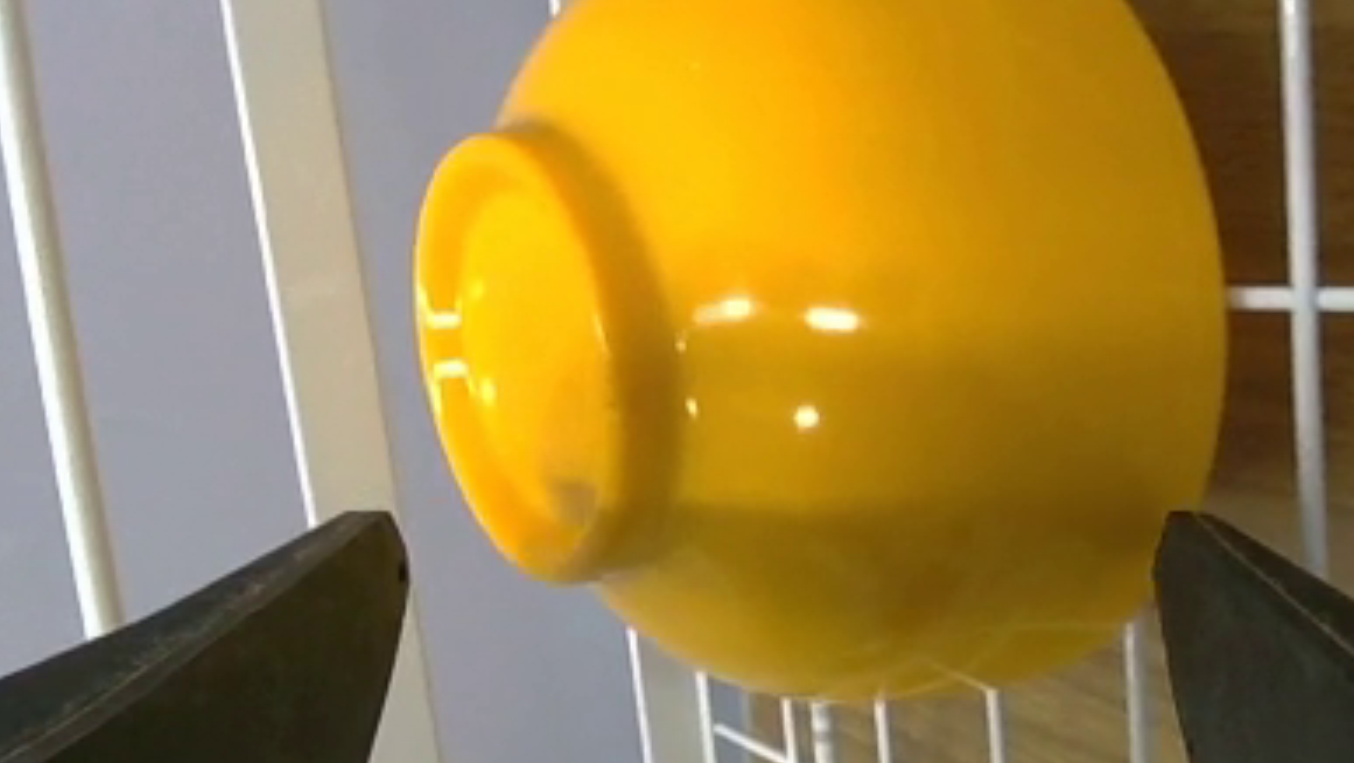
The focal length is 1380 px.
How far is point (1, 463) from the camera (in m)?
0.264
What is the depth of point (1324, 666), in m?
0.099
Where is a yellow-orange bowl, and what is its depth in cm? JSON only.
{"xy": [820, 267], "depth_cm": 13.7}
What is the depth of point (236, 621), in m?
0.111
